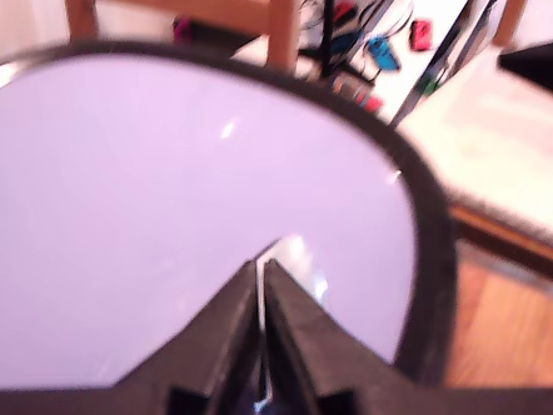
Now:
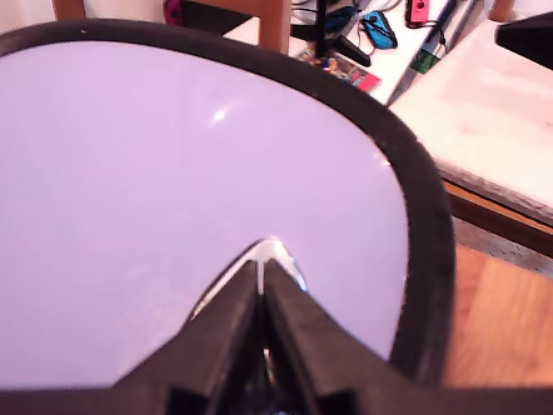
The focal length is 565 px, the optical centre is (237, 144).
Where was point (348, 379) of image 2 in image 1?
on the gripper
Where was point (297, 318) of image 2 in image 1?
on the gripper
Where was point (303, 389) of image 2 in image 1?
on the gripper
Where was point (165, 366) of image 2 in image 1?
on the gripper
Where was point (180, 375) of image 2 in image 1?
on the gripper
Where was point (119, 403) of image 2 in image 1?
on the gripper
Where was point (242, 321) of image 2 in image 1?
on the gripper
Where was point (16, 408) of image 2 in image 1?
on the gripper
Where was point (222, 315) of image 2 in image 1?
on the gripper
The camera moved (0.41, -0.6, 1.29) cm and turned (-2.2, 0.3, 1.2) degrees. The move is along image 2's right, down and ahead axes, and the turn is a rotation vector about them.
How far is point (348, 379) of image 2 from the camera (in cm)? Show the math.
Same point in image 1: it moves with the camera, so can't triangulate
Estimated depth ~ 8.0 cm
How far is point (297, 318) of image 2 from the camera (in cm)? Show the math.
Same point in image 1: it moves with the camera, so can't triangulate
Estimated depth ~ 10.0 cm
